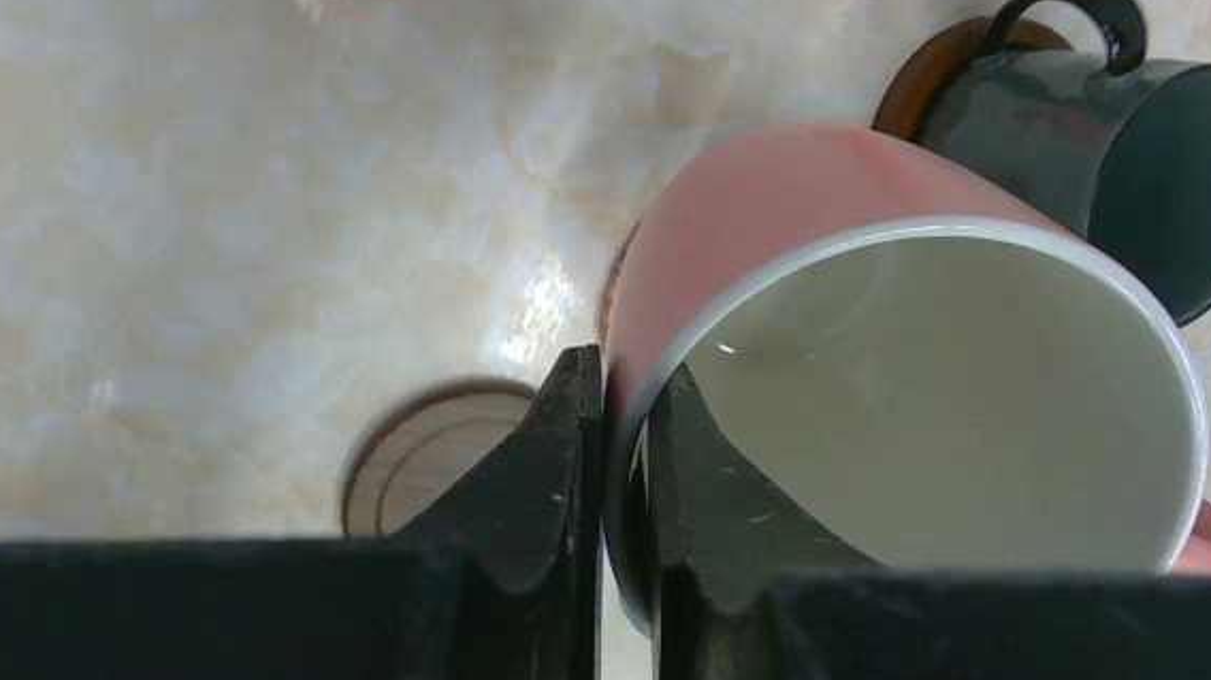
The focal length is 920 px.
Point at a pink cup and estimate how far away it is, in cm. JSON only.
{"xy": [932, 354], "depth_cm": 18.0}
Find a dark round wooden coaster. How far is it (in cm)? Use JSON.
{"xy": [945, 56], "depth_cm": 34.8}
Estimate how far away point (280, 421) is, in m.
0.30
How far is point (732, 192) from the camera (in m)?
0.15
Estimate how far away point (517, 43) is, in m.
0.29
